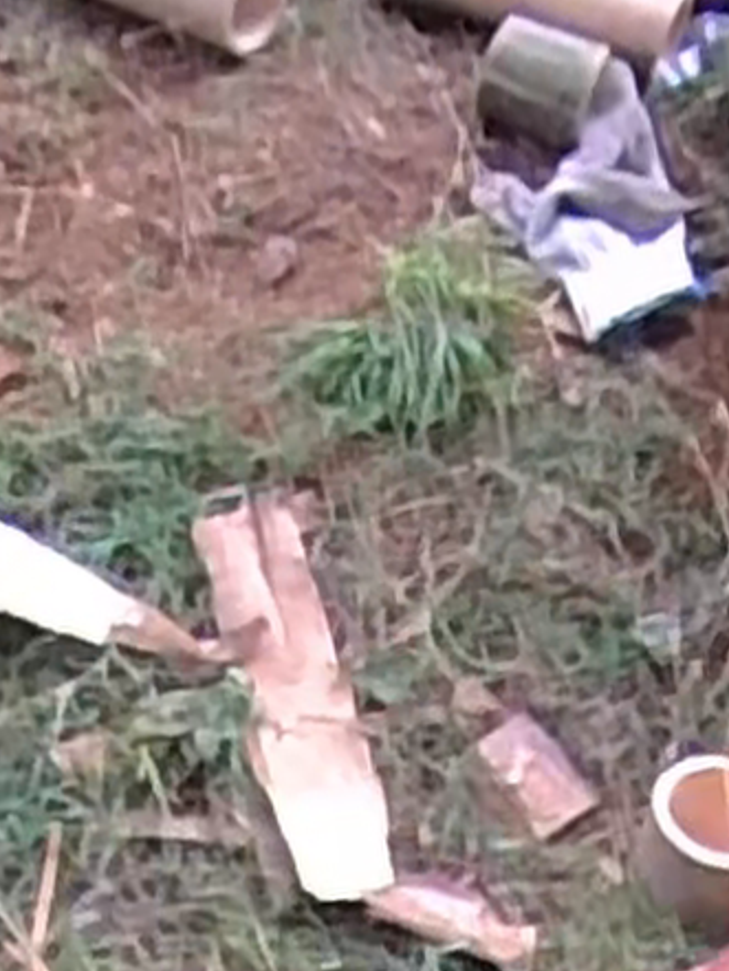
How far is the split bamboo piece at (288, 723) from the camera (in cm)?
82.1
